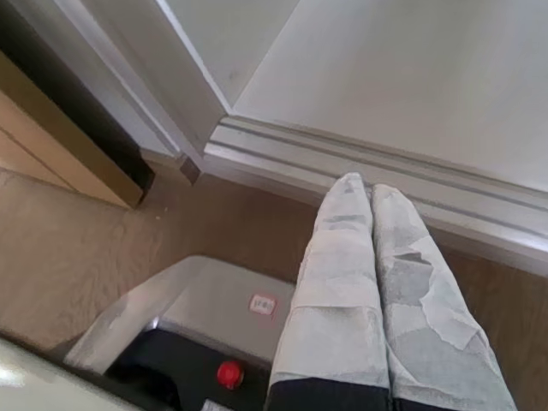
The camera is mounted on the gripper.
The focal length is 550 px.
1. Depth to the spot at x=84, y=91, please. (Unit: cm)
95.7
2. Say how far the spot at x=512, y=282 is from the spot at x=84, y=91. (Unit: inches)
29.7
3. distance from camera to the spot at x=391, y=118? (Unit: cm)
93.4
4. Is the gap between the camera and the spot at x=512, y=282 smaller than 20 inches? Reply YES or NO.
NO
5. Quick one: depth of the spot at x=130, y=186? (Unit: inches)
42.5
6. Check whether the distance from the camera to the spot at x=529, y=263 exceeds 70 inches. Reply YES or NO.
NO
